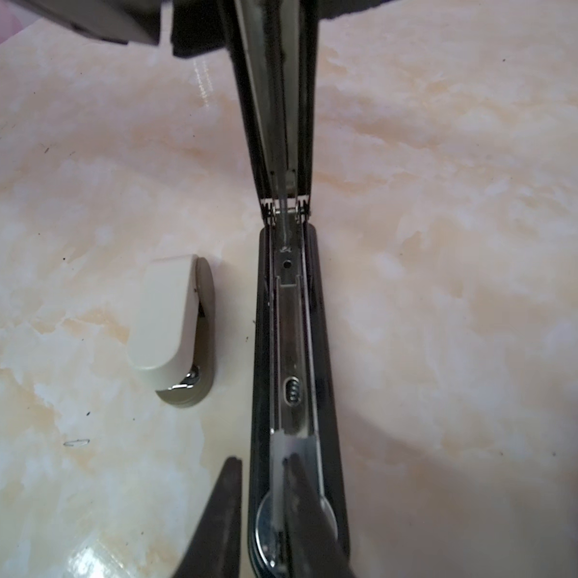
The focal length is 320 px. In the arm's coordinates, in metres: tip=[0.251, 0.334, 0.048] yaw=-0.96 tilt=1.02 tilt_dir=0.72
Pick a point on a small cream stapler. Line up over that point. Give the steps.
Small cream stapler: pixel (168, 321)
Where the gripper would land: (264, 477)
Gap right in the image ≈ -0.035 m
Gap up in the image ≈ 0.050 m
Image right, in the arm's axes = (cos(yaw), sin(yaw)) = (cos(-0.96), sin(-0.96)) = (0.574, -0.819)
Image up, in the arm's axes = (-sin(yaw), cos(yaw)) = (0.819, 0.574)
Move = gap right · image right + gap up · image up = -0.035 · (0.574, -0.819) + 0.050 · (0.819, 0.574) = (0.021, 0.057) m
Target = tip + move = (0.251, 0.334) + (0.021, 0.057) = (0.272, 0.391) m
Length of the move = √(0.021² + 0.057²) = 0.061 m
Lined up already (within 0.02 m)? 0.061 ≥ 0.02, so no
